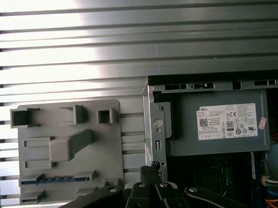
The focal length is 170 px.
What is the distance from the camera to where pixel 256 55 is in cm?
38.2

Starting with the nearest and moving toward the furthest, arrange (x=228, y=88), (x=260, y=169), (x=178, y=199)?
(x=178, y=199)
(x=228, y=88)
(x=260, y=169)

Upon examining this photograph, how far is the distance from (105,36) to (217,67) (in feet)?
0.846

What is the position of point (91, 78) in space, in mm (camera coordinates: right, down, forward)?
(-102, -62, 375)

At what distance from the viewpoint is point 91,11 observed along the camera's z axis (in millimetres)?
379

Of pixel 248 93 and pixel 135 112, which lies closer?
pixel 248 93

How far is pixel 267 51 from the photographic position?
382mm

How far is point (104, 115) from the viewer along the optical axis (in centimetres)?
35.0

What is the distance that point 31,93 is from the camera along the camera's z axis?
0.372 meters

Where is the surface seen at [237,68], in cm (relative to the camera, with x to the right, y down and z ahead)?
(21.9, -8.5, 38.0)

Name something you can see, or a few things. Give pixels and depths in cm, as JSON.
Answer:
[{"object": "grey fixture", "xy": [108, 152], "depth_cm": 36.5}]

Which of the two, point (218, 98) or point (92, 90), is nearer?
point (218, 98)

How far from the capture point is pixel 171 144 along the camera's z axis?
21.6 cm

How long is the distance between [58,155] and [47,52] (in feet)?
0.840

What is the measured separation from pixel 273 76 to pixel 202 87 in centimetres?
8.9

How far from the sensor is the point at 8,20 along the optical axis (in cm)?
37.6

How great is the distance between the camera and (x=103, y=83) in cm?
37.5

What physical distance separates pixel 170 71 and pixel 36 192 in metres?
0.381
